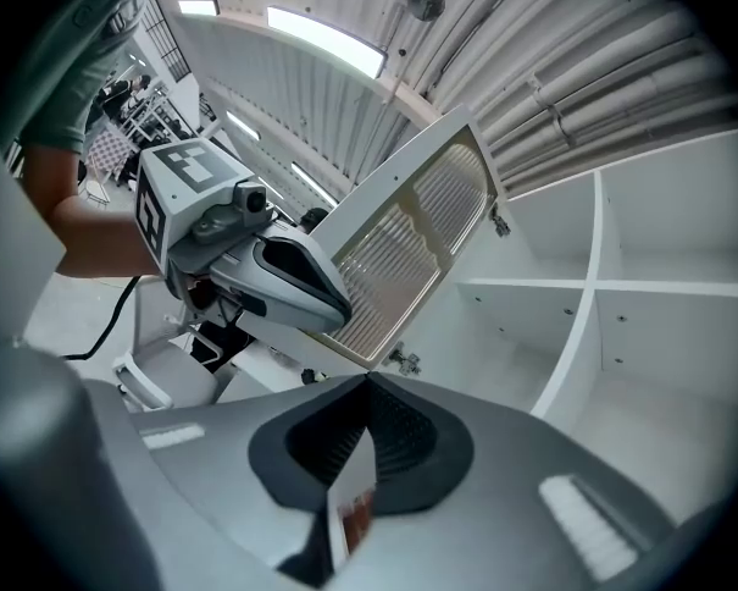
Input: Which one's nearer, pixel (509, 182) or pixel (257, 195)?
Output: Pixel (257, 195)
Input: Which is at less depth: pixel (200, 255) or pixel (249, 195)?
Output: Pixel (200, 255)
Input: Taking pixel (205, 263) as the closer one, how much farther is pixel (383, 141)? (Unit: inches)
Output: About 63.3 in
